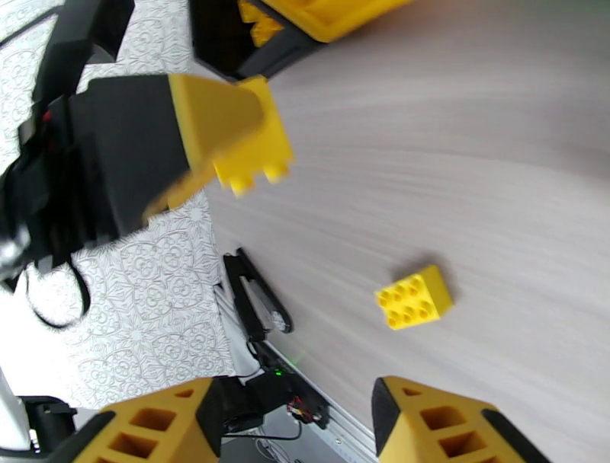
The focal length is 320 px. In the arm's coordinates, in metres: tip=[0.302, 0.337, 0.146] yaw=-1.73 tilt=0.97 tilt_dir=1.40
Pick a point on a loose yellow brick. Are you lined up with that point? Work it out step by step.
Loose yellow brick: at (415, 296)
Going straight down, the gripper lands at: (499, 260)
Error right in the image ≈ -0.041 m
Error up in the image ≈ -0.039 m
Image right, in the arm's axes = (cos(yaw), sin(yaw)) = (cos(-1.73), sin(-1.73)) = (-0.159, -0.987)
Image up, in the arm's axes = (-sin(yaw), cos(yaw)) = (0.987, -0.159)
Move = error right * image right + error up * image up = -0.041 * (-0.159, -0.987) + (-0.039) * (0.987, -0.159) = (-0.032, 0.047) m
Target = tip + move = (0.302, 0.337) + (-0.032, 0.047) = (0.270, 0.384) m
Length of the move = sqrt((-0.032)^2 + 0.047^2) = 0.057 m
Lined up (within 0.02 m)? 0.057 >= 0.02, so no
